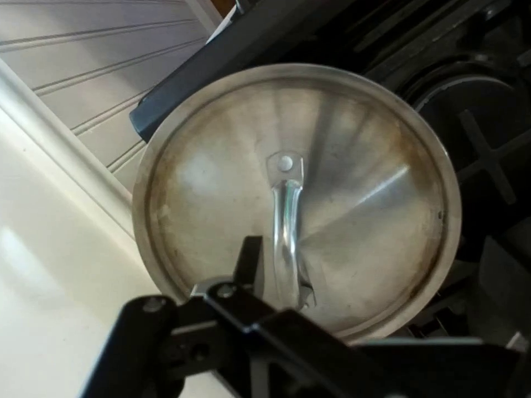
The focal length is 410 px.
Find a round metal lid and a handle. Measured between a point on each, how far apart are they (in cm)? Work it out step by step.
Round metal lid: at (293, 140), depth ≈ 21.8 cm
Handle: at (286, 163), depth ≈ 21.6 cm
Difference in the image plane ≈ 1.4 cm
Depth difference = 21.8 - 21.6 = 0.2 cm
Total distance = √(difference in the image plane² + depth difference²) = √(1.4² + 0.2²) = 1.4 cm
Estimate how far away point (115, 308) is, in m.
0.318
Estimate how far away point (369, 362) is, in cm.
7.9
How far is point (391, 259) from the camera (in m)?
0.249
